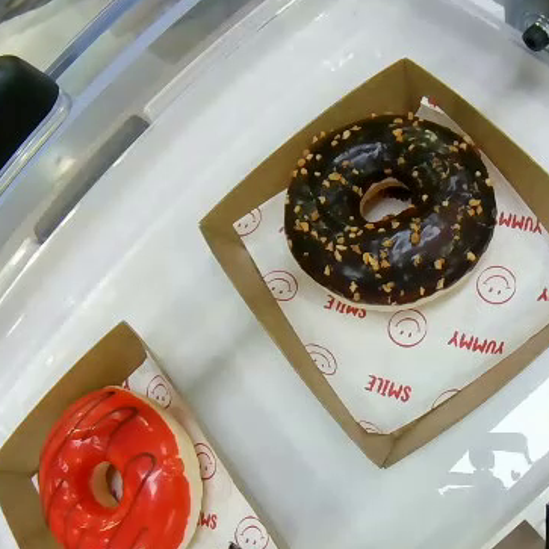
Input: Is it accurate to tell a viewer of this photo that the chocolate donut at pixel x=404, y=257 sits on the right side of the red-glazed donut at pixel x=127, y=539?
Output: yes
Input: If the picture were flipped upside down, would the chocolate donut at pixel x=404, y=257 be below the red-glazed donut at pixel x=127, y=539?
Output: yes
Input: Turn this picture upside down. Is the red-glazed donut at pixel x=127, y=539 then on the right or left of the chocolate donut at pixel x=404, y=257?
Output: right
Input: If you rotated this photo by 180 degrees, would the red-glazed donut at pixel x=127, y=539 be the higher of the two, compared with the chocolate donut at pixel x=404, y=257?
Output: yes
